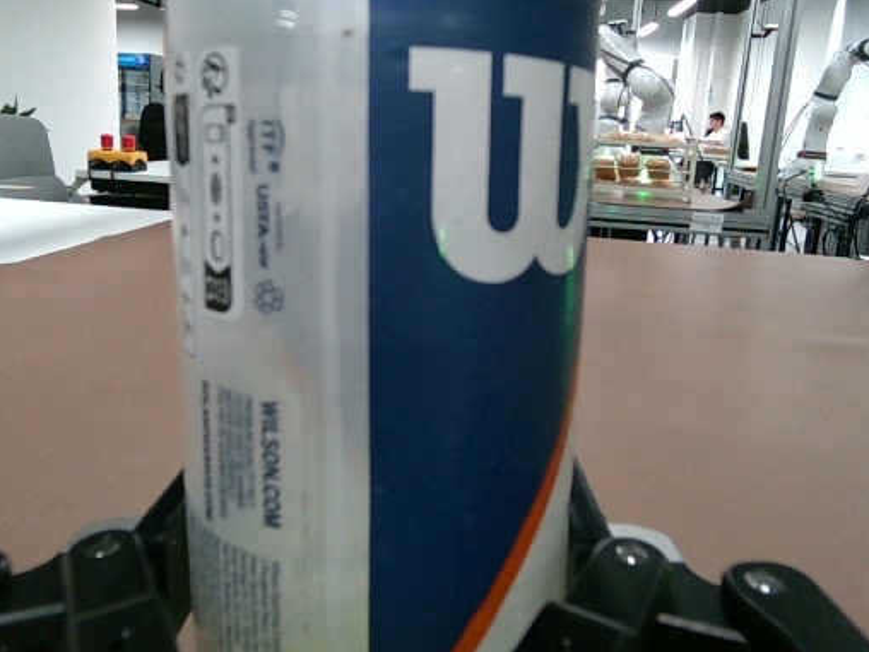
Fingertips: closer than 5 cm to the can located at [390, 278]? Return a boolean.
false
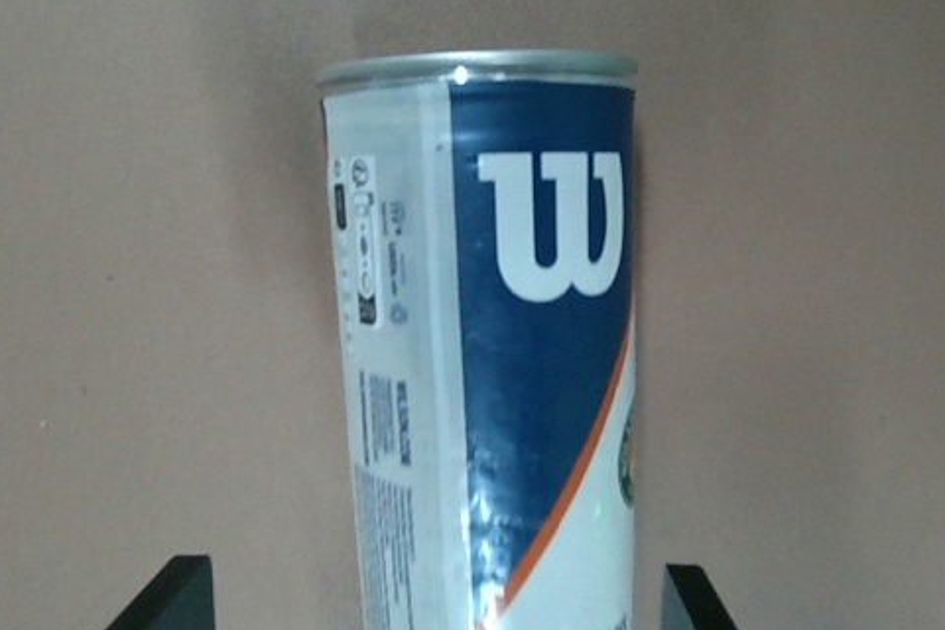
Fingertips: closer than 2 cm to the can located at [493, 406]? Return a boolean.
false
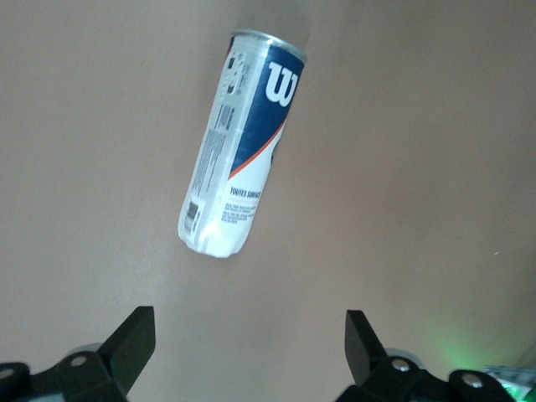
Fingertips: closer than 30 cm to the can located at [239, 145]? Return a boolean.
true
